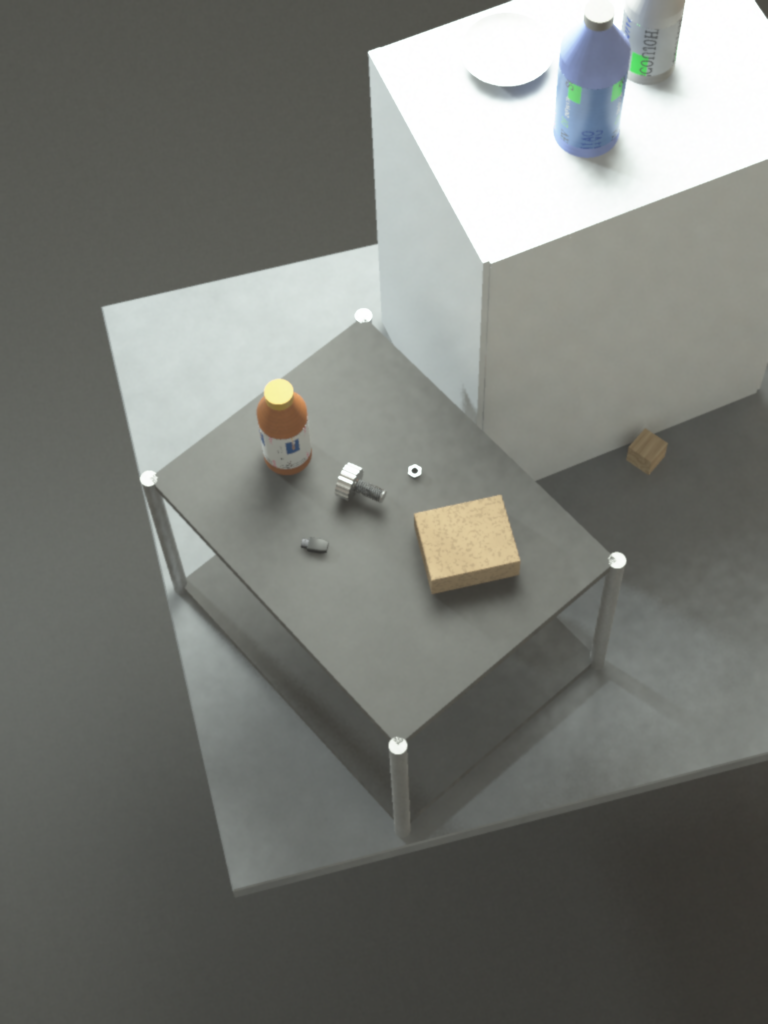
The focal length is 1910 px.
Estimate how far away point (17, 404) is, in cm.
355.3
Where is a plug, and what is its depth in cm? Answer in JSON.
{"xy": [315, 545], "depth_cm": 204.5}
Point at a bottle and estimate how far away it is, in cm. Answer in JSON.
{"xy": [591, 83], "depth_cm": 186.3}
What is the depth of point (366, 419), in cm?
212.1
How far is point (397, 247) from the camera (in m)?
2.26
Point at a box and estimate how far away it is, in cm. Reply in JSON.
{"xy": [466, 544], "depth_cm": 201.1}
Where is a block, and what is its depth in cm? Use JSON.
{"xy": [646, 451], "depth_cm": 238.9}
